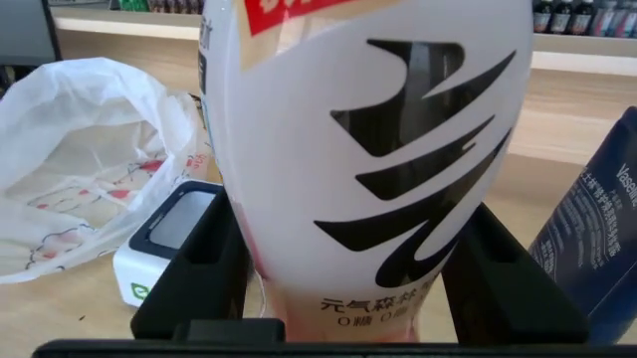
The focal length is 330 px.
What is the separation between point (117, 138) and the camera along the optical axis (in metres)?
0.509

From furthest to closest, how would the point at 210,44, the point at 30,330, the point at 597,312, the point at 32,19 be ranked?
the point at 32,19 > the point at 30,330 > the point at 597,312 > the point at 210,44

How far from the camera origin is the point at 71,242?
0.338 m

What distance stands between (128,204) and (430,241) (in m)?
0.409

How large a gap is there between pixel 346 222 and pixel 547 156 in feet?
1.689

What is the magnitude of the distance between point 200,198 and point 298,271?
0.243m

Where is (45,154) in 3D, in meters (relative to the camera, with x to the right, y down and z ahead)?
(-0.374, -0.034, 0.448)

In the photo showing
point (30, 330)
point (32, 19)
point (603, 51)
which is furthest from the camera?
point (32, 19)

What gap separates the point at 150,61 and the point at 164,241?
1.783ft

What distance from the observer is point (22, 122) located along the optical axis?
423 mm

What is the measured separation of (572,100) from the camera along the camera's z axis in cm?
42.0

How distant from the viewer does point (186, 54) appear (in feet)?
2.029

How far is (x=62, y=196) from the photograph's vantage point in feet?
1.369

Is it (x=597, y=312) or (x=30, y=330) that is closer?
(x=597, y=312)

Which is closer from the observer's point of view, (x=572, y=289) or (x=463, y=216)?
(x=463, y=216)

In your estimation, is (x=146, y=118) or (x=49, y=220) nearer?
(x=49, y=220)

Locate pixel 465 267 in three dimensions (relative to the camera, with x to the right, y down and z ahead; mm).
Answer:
(39, 23, 86)

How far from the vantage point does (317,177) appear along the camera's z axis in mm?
62

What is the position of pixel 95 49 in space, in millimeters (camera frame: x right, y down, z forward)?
(-459, -271, 673)

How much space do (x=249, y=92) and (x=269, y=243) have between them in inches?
1.40

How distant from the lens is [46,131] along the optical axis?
1.482 ft

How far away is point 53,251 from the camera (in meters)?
0.327
